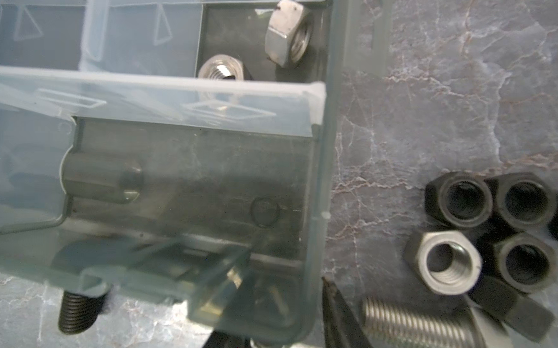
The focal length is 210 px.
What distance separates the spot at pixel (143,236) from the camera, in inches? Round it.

5

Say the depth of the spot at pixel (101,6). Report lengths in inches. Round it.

3

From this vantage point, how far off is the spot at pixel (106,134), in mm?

130

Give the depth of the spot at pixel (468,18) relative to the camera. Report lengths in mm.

99

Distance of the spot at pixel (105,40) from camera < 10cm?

yes

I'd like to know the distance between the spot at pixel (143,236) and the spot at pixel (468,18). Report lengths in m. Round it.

0.20

